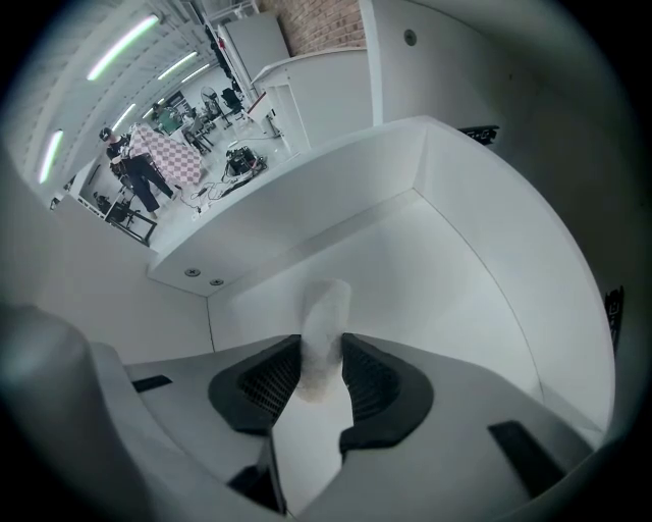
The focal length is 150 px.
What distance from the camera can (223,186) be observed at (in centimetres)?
126.4

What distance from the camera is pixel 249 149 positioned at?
1.239 m

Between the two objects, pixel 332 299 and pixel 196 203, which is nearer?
pixel 332 299

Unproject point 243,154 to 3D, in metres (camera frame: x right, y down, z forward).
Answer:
(-0.760, -0.975, 1.209)

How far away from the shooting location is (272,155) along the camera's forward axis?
132.4cm

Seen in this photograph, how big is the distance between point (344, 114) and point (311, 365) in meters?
0.803

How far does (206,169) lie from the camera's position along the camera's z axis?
5.462ft

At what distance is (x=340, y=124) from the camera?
54.5 cm

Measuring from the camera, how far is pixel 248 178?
1160mm

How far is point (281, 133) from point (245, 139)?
126.1cm

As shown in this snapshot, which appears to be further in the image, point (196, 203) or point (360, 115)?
point (196, 203)

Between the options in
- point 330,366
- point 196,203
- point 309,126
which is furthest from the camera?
point 196,203

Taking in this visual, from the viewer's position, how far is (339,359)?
0.330 feet

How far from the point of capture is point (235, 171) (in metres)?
1.193

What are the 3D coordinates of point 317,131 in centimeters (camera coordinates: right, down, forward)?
(-2.6, -52.8, 54.0)

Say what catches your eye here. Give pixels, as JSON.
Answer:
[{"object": "open white drawer", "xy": [448, 254]}]

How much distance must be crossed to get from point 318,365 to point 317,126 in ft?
2.469
